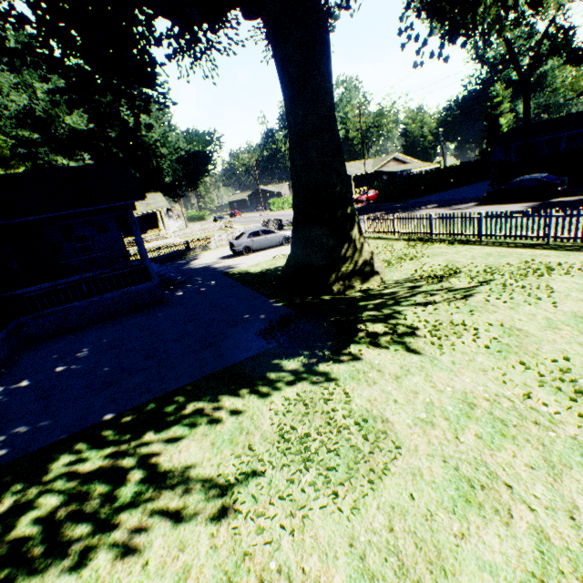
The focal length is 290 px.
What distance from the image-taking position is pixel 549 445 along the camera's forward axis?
12.3 ft

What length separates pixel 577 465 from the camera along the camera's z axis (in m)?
3.46

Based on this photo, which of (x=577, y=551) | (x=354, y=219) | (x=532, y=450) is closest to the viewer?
(x=577, y=551)

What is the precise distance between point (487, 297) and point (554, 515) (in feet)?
19.6

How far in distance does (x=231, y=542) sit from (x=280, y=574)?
0.68 m

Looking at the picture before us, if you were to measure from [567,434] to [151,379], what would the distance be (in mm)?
7752

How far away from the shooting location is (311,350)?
22.8ft

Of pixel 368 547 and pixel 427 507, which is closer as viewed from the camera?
pixel 368 547

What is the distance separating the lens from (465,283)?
9.11 metres

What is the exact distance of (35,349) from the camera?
10500 millimetres

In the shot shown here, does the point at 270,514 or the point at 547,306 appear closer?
the point at 270,514

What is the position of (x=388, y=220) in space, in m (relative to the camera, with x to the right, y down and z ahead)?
(5.95, -4.33, 17.88)

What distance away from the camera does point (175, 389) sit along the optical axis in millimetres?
6500

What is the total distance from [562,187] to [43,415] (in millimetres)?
28793

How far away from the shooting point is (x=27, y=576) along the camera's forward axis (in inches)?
134

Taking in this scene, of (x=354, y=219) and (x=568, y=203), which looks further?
(x=568, y=203)

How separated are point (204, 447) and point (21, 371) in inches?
316

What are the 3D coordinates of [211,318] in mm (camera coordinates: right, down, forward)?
(-2803, 945, 10250)

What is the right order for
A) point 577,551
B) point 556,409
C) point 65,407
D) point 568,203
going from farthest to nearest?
point 568,203
point 65,407
point 556,409
point 577,551

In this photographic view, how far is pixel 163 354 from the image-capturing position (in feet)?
27.0

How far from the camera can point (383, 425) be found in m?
4.53

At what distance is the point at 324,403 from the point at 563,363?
166 inches

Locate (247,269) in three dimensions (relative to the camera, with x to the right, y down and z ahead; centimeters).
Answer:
(-251, -127, 1659)
